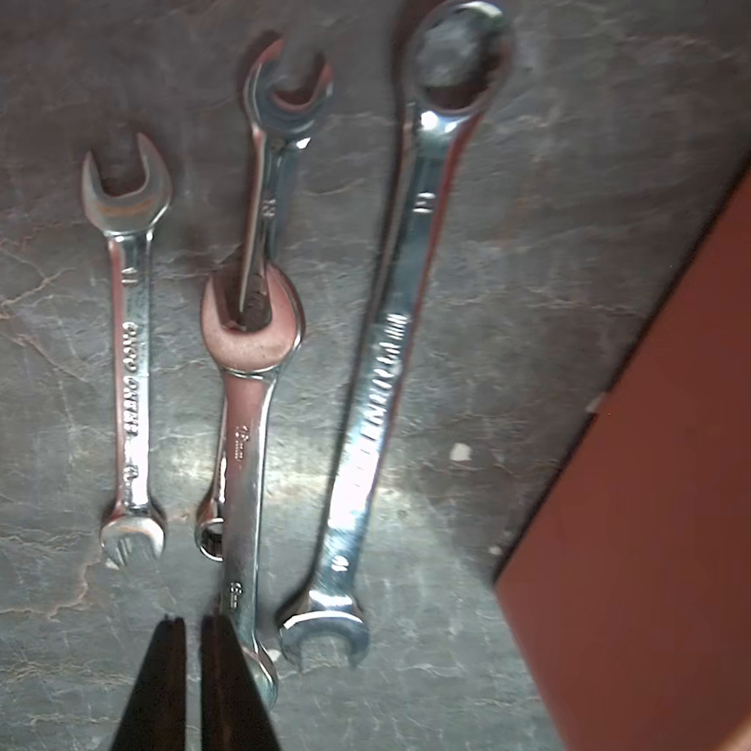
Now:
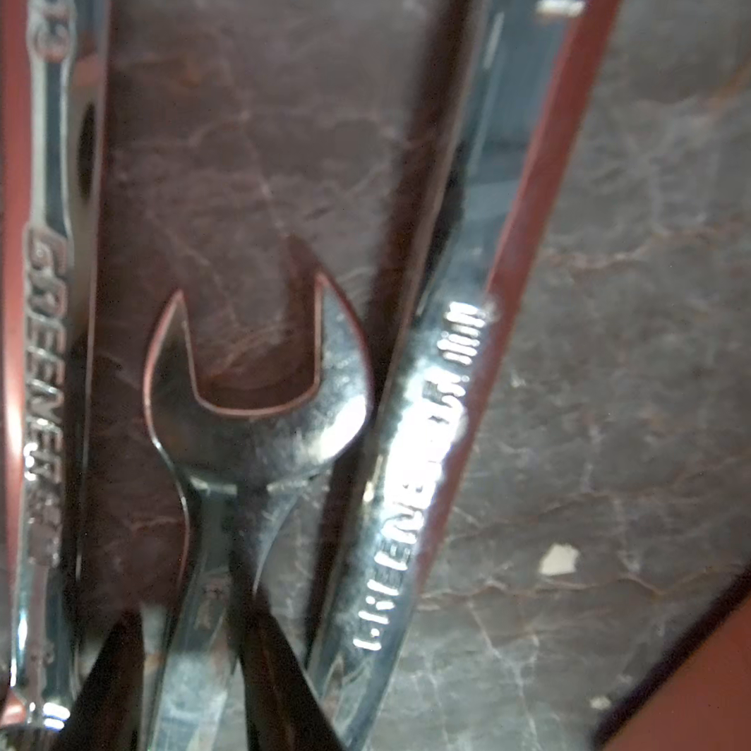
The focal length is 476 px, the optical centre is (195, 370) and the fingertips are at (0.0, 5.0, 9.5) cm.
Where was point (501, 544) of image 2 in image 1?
[429, 440]
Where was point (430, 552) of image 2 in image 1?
[390, 434]
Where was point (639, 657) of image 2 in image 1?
[512, 519]
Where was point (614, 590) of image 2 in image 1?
[492, 473]
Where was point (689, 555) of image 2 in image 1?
[528, 454]
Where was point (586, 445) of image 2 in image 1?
[466, 388]
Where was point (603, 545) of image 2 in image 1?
[482, 444]
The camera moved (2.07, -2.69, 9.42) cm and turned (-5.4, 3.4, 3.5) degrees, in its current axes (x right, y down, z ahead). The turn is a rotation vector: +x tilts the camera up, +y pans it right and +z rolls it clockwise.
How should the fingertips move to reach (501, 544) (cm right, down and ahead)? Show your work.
Same point in image 1: (429, 440)
Lens distortion: small
Corrected for the turn = (429, 440) rotated by (5.4, -3.4, -3.5) degrees = (396, 380)
Disparity in y = 380 - 544 = -164 px
Pixels from centre = 380 - 370 = 10 px
Depth = (focal length * move down - pixels from centre * move ahead) / disparity = (476 * (-2.69) - 10 * 9.42) / (-164) = (-1280.44 - 94.2) / (-164) = -1374.64 / (-164) = 8.4 cm
Right of the camera: about 5.4 cm
Down from the camera: about 2.9 cm
Offset = (right, down, depth) - fingertips = (5.4, 2.9, 8.4) - (0.0, 5.0, 9.5) = (5.4, -2.1, -1.1) cm
Would the fingertips close on that exact spot? no
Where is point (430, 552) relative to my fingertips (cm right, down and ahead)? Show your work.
Same point in image 1: (390, 434)
Lens distortion: small
Corrected for the turn = (390, 434) rotated by (5.4, -3.4, -3.5) degrees = (359, 377)
Disparity in y = 377 - 552 = -175 px
Pixels from centre = 377 - 370 = 7 px
Depth = (focal length * move down - pixels from centre * move ahead) / disparity = (476 * (-2.69) - 7 * 9.42) / (-175) = (-1280.44 - 65.94) / (-175) = -1346.38 / (-175) = 7.7 cm
Right of the camera = (x - centre x) * depth / focal length = (430 - 195) * 7.7 / 476 = 3.8 cm
Down from the camera = (y - centre y) * depth / focal length = (552 - 370) * 7.7 / 476 = 2.9 cm
Offset = (right, down, depth) - fingertips = (3.8, 2.9, 7.7) - (0.0, 5.0, 9.5) = (3.8, -2.1, -1.8) cm
Would the fingertips close on that exact spot? no
